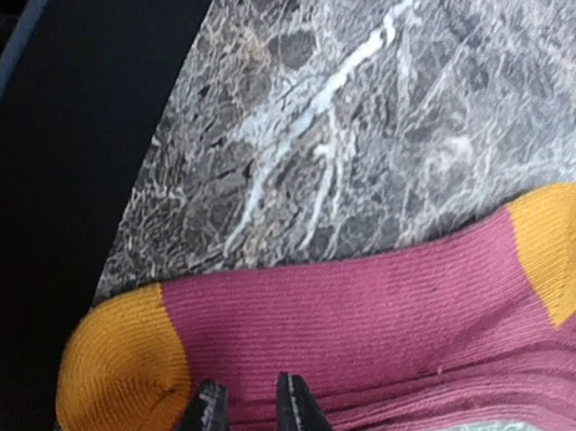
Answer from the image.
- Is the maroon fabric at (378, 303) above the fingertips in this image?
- Yes.
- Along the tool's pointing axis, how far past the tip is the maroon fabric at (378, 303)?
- 30 millimetres.
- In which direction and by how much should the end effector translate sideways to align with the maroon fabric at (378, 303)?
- Looks like 38 millimetres to the right.
